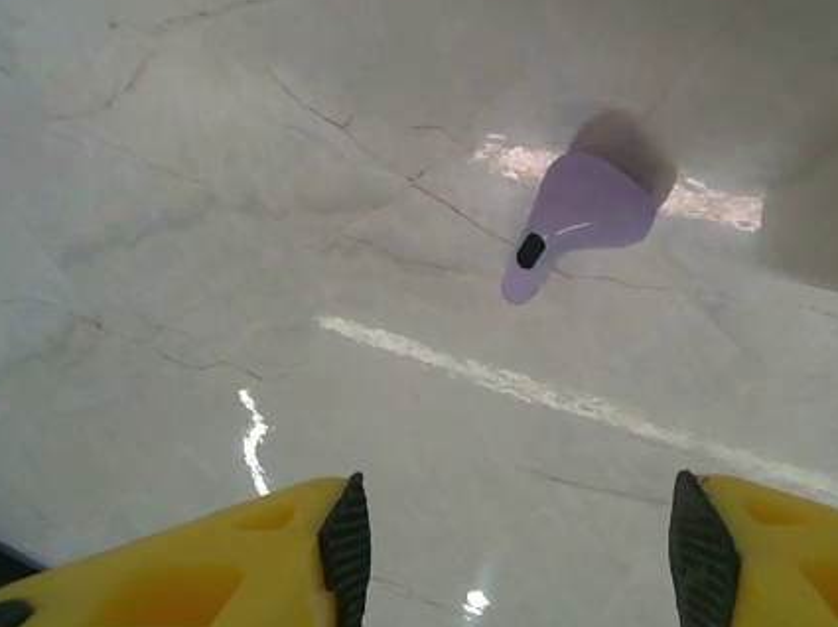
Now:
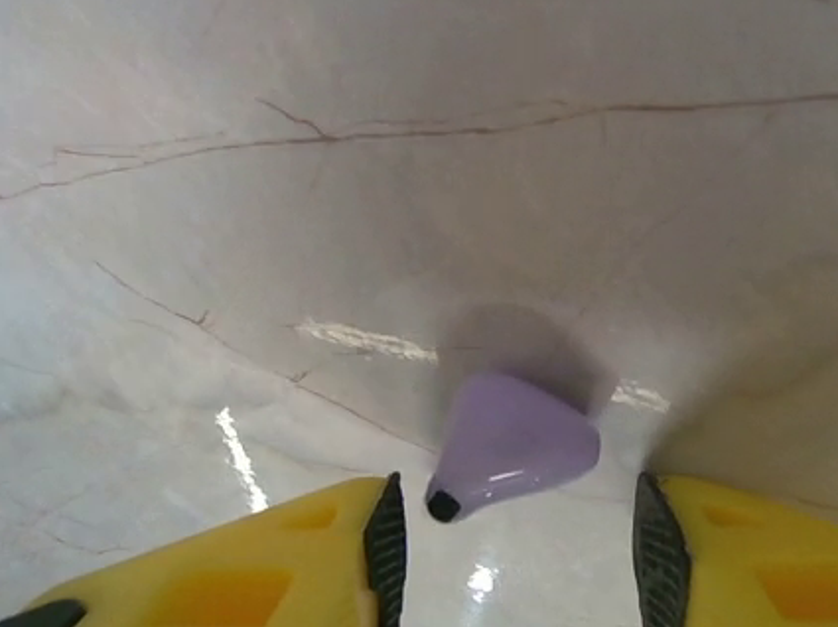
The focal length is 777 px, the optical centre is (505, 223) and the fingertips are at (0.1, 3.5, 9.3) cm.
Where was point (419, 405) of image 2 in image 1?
[511, 199]
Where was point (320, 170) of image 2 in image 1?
out of view
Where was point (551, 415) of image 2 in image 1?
[618, 187]
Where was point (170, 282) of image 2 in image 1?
[327, 90]
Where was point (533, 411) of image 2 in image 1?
[606, 187]
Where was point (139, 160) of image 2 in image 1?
out of view
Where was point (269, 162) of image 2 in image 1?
out of view
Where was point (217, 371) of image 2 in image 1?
[348, 173]
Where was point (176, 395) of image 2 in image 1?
[307, 198]
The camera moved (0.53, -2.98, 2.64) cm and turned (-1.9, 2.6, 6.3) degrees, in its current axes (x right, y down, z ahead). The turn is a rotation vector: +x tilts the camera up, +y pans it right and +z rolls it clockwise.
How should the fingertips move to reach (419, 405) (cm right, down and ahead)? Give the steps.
Same point in image 1: (511, 199)
Lens distortion: small
With the camera's turn undone = (511, 199) rotated by (1.9, -2.6, -6.3) degrees = (472, 175)
Shift in y = 175 - 405 = -230 px
Pixels from centre = 175 - 223 = -48 px
Depth = (focal length * move down - pixels from centre * move ahead) / shift = (777 * (-2.98) - (-48) * 2.64) / (-230) = (-2315.46 - (-126.72)) / (-230) = -2188.74 / (-230) = 9.5 cm
Right of the camera = (x - centre x) * depth / focal length = (419 - 505) * 9.5 / 777 = -1.1 cm
Down from the camera = (y - centre y) * depth / focal length = (405 - 223) * 9.5 / 777 = 2.2 cm
From the fingertips = (right, down, depth) - fingertips = (-1.1, 2.2, 9.5) - (0.1, 3.5, 9.3) = (-1.2, -1.3, 0.2) cm
Is that point where the fingertips would close? maybe
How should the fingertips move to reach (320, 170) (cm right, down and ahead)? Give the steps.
Same point in image 1: out of view, so can't triangulate
Estimated depth ≈ 7.9 cm
Right of the camera = (x - centre x) * depth / focal length = (320 - 505) * 7.9 / 777 = -1.9 cm
Down from the camera = (y - centre y) * depth / focal length = (170 - 223) * 7.9 / 777 = -0.5 cm
From the fingertips = (right, down, depth) - fingertips = (-1.9, -0.5, 7.9) - (0.1, 3.5, 9.3) = (-2.0, -4.0, -1.4) cm
Is that point where the fingertips would close? no
